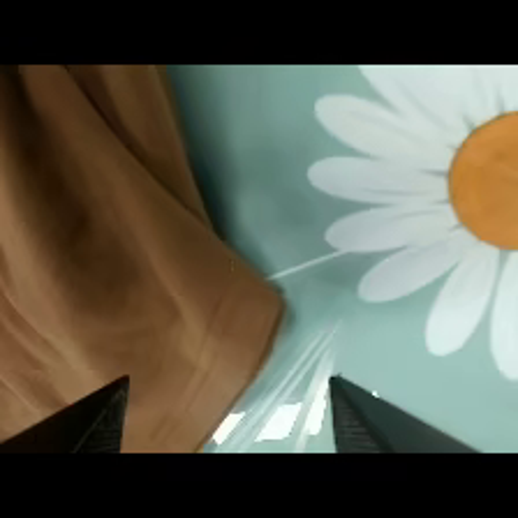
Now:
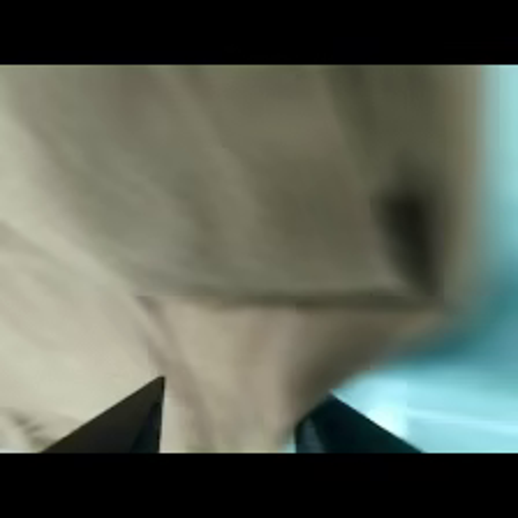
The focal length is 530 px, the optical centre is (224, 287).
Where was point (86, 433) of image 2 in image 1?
on the gripper
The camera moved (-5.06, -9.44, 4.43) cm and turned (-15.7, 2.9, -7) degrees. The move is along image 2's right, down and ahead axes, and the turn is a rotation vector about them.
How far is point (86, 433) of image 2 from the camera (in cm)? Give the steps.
Same point in image 1: it moves with the camera, so can't triangulate
Depth by eye ≈ 14.2 cm
